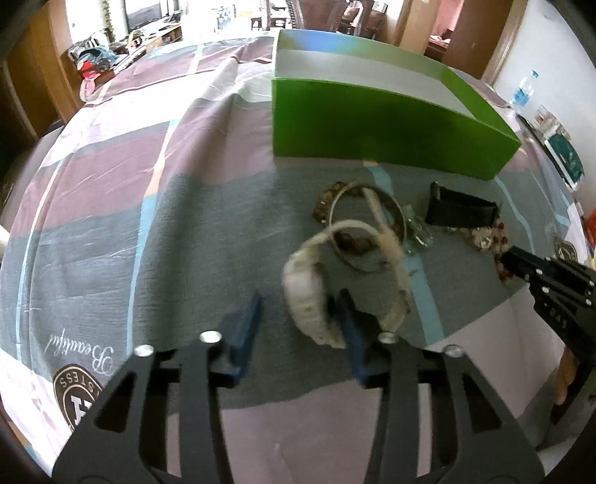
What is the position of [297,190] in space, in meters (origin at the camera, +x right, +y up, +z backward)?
(-0.001, 0.035, -0.169)

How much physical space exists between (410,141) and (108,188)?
280 mm

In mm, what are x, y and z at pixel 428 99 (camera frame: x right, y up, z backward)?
(218, 232, -288)

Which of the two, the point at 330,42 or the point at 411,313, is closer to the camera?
the point at 411,313

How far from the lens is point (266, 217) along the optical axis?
156 mm

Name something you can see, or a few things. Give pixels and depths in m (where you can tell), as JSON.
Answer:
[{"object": "water bottle", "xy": [523, 89]}, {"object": "white watch", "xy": [317, 298], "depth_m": 0.103}]

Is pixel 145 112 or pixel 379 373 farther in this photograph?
pixel 145 112

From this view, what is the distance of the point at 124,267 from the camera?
0.419ft

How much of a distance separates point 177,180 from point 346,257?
0.424ft

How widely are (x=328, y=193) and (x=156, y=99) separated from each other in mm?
285

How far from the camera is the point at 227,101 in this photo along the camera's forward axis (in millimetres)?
206

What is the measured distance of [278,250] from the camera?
14.5 centimetres

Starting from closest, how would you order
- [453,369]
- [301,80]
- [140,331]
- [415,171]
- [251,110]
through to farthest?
[453,369] < [140,331] < [301,80] < [415,171] < [251,110]

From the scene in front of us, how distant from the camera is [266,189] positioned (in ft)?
0.547

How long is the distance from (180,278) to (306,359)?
0.290ft

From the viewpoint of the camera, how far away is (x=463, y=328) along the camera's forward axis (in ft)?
0.420

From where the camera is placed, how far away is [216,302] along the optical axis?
0.125 meters

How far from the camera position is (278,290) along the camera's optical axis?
0.133 meters
